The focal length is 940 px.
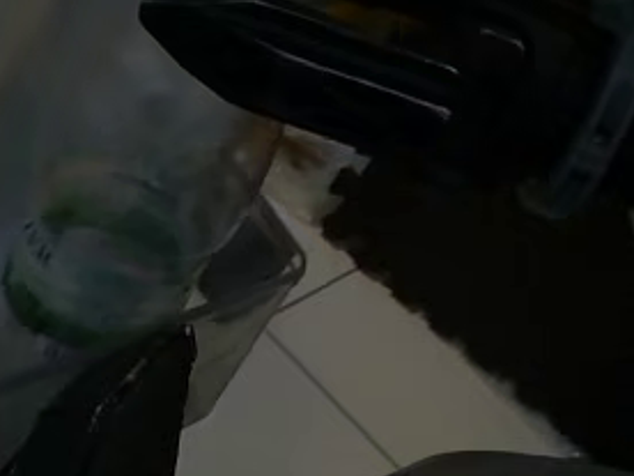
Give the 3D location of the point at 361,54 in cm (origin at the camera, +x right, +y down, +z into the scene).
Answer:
(1.2, -4.4, 22.2)

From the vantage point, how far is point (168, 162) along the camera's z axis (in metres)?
0.270

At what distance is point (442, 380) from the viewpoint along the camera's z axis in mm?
940

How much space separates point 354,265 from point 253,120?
74.4 centimetres

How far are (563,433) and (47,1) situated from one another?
2.542 ft

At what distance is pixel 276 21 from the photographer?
222 mm

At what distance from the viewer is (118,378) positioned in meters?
0.096

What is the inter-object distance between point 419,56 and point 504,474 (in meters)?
0.246

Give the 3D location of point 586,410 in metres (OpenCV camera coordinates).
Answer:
(0.271, 0.170, 0.907)

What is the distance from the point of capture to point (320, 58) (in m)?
0.220

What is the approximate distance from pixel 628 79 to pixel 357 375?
717mm

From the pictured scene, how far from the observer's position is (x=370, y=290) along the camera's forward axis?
3.253 ft

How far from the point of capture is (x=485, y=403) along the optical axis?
94.7 centimetres

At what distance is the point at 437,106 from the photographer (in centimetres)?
22.4

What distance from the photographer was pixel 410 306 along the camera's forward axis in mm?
981

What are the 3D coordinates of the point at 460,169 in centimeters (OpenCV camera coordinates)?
(3.7, -1.8, 23.3)

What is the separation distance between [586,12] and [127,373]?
0.176 meters

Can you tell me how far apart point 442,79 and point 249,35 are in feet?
0.153
